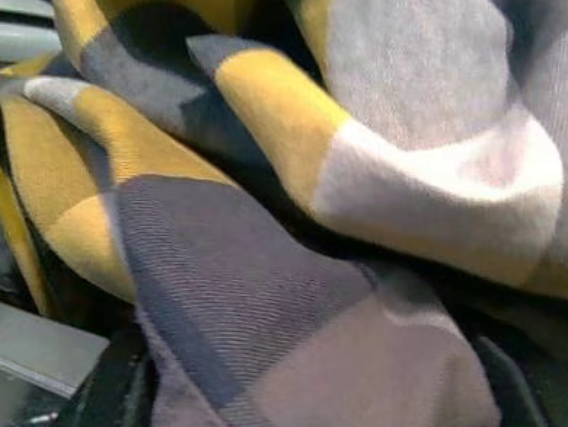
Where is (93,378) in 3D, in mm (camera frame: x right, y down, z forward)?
(-27, 23, 81)

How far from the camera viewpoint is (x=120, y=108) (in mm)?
100

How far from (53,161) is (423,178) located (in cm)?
6.7

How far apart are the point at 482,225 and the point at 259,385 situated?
1.44 inches

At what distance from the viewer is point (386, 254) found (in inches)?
3.63

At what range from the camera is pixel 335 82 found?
0.089m

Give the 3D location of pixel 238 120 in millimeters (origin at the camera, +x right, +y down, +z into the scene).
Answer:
(-7, -15, 96)

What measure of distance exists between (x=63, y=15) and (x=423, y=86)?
69mm

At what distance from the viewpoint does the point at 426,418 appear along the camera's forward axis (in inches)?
3.15

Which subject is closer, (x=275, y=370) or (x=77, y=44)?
(x=275, y=370)

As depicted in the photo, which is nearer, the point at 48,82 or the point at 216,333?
the point at 216,333

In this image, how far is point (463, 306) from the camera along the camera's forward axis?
97 mm

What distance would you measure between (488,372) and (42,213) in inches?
3.17

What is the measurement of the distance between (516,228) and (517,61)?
0.090 feet

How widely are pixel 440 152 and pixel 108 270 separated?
0.176 feet

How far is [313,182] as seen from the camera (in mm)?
83

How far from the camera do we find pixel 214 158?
99mm

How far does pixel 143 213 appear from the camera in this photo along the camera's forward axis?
0.083 m

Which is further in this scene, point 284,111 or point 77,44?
point 77,44

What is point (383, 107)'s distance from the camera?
0.087m

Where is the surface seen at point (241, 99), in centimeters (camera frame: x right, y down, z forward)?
(-0.7, -1.7, 9.0)
